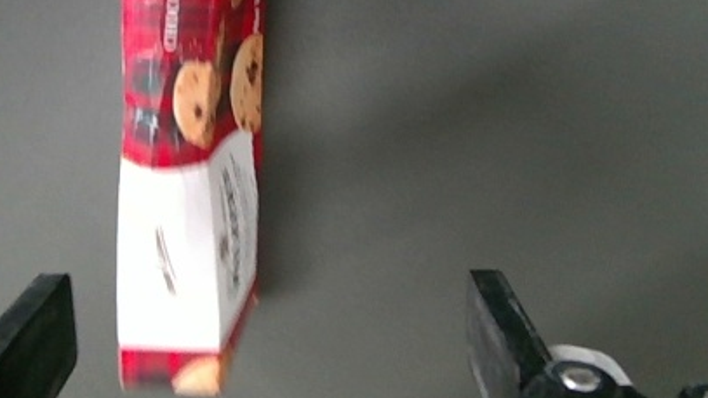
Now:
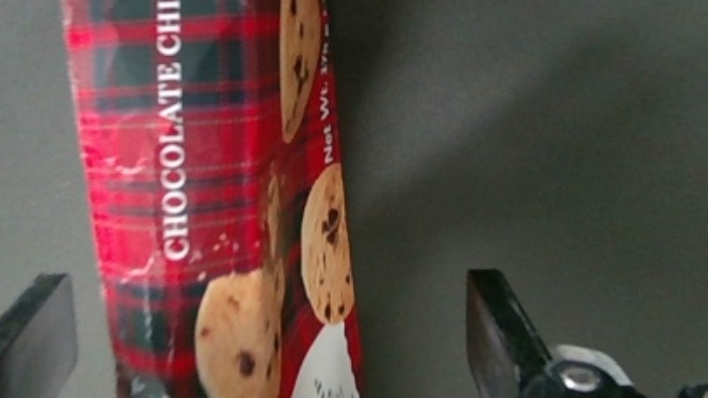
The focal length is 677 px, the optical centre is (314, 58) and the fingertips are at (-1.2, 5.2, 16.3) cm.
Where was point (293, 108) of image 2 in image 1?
out of view
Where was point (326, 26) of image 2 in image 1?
out of view
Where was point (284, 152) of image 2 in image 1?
[230, 12]
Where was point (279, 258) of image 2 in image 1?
[220, 72]
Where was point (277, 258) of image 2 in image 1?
[219, 70]
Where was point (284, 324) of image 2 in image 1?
[217, 112]
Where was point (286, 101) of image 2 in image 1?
out of view
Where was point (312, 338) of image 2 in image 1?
[231, 130]
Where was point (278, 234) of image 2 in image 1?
[220, 59]
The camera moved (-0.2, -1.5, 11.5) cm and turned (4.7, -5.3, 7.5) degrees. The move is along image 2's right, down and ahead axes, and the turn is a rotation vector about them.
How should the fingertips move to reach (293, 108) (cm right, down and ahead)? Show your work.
In image 1: out of view, so can't triangulate
Depth by eye: about 16.0 cm
Right of the camera = (x - centre x) * depth / focal length = (293 - 314) * 16.0 / 677 = -0.5 cm
Down from the camera = (y - centre y) * depth / focal length = (108 - 58) * 16.0 / 677 = 1.2 cm
From the fingertips = (right, down, depth) - fingertips = (-0.5, 1.2, 16.0) - (-1.2, 5.2, 16.3) = (0.7, -4.0, -0.3) cm
Between the fingers? no
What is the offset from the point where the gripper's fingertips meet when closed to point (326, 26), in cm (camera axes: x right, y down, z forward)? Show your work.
In image 1: out of view, so can't triangulate
Depth by eye: about 19.6 cm
Right of the camera = (x - centre x) * depth / focal length = (326 - 314) * 19.6 / 677 = 0.3 cm
Down from the camera = (y - centre y) * depth / focal length = (26 - 58) * 19.6 / 677 = -0.9 cm
From the fingertips = (right, down, depth) - fingertips = (0.3, -0.9, 19.6) - (-1.2, 5.2, 16.3) = (1.5, -6.1, 3.3) cm
Between the fingers? no
